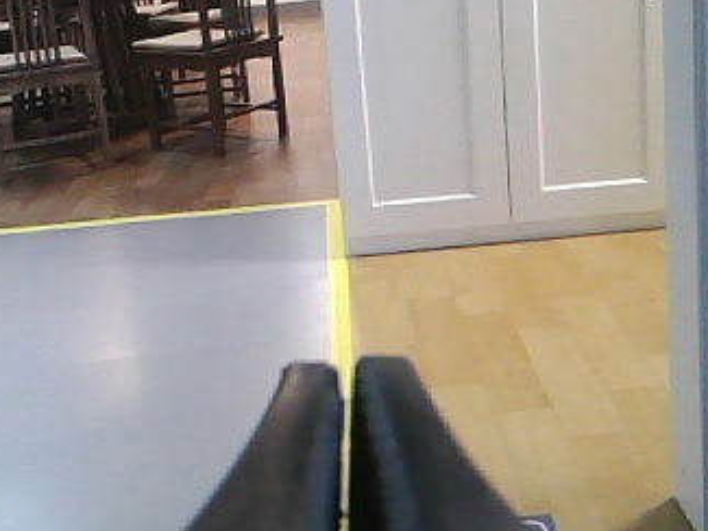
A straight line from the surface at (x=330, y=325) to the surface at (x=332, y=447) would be 8 ft long.
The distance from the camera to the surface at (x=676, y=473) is 6 ft.
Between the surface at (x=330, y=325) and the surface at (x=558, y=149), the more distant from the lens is the surface at (x=558, y=149).
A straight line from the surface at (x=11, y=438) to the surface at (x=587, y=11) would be 6 ft long.
